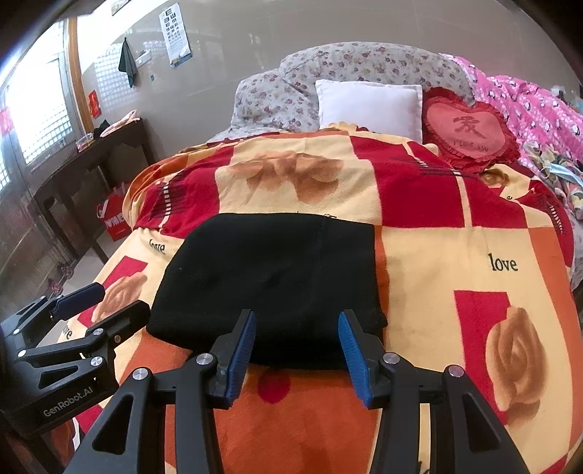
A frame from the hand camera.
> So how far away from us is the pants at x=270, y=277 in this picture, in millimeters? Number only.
192
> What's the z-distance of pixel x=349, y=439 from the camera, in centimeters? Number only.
12.6
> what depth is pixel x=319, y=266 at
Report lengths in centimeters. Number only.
19.2
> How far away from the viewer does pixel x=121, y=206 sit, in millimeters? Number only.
1268
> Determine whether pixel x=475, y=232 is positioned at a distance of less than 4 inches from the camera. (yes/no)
No
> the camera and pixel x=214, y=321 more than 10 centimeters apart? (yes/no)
Yes
